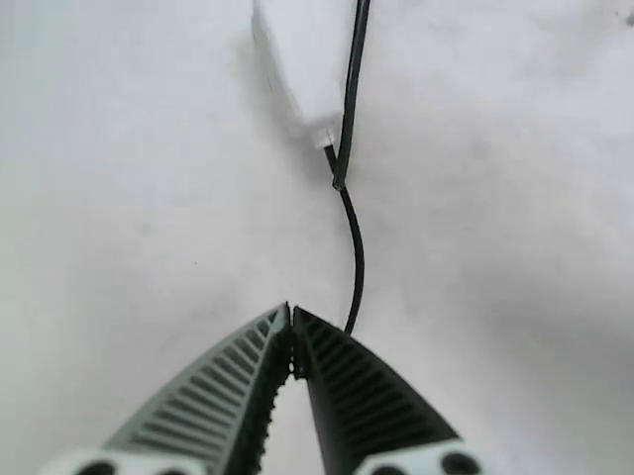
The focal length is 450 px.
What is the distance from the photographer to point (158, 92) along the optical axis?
0.186 metres

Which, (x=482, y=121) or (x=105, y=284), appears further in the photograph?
(x=105, y=284)

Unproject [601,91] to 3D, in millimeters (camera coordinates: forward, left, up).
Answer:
(158, -103, 49)

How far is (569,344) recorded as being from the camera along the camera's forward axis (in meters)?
0.177

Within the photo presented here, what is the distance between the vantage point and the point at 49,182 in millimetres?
206

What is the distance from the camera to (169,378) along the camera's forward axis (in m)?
0.214

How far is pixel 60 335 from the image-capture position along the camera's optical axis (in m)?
0.222

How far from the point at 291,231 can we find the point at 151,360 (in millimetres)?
95

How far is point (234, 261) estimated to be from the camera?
0.645 feet

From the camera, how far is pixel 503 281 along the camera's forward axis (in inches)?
6.94

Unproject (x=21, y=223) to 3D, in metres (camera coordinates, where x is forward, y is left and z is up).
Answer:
(0.214, 0.135, 0.004)

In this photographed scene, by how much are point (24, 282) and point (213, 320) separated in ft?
0.323

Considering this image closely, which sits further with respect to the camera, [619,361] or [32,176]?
[32,176]

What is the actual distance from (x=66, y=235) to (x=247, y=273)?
0.088 meters

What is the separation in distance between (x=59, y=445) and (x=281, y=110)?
0.679 feet

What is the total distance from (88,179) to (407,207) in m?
0.140

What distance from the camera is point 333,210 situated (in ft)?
0.602

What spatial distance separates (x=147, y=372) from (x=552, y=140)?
200 millimetres

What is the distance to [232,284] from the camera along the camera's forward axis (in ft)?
0.652

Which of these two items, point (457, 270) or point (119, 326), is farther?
point (119, 326)

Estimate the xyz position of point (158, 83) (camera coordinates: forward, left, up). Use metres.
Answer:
(0.185, 0.061, 0.061)
